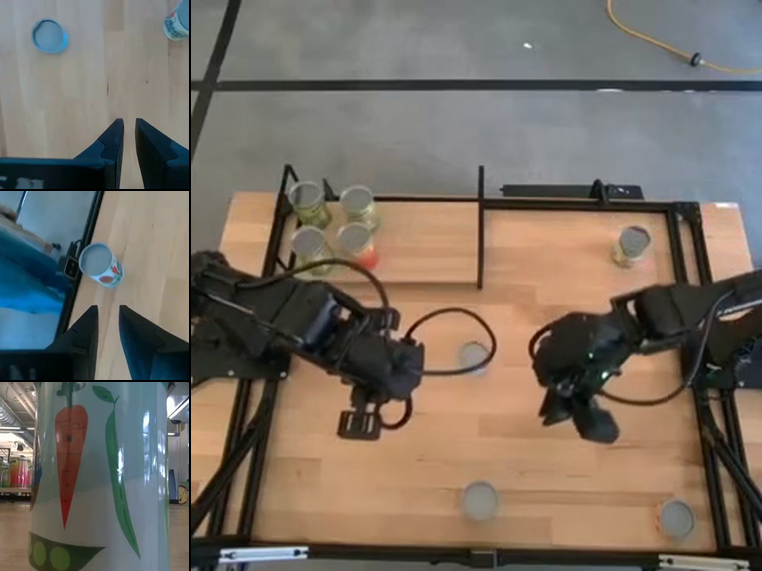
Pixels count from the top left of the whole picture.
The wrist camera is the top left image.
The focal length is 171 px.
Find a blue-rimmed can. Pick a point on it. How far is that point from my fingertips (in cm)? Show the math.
Where the fingertips would meet: at (128, 125), depth ≈ 11.0 cm
Blue-rimmed can: at (50, 36), depth ≈ 34.1 cm
Ahead = object depth - fingertip depth = 34.1 - 11.0 = 23.1 cm
Right of the fingertips ≈ -13.6 cm
Down from the fingertips ≈ -14.0 cm
Total distance = √(ahead² + right² + down²) = √(23.1² + (-13.6)² + (-14.0)²) = 30.2 cm
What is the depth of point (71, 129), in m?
0.390
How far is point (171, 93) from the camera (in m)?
0.390
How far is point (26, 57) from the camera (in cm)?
36.8
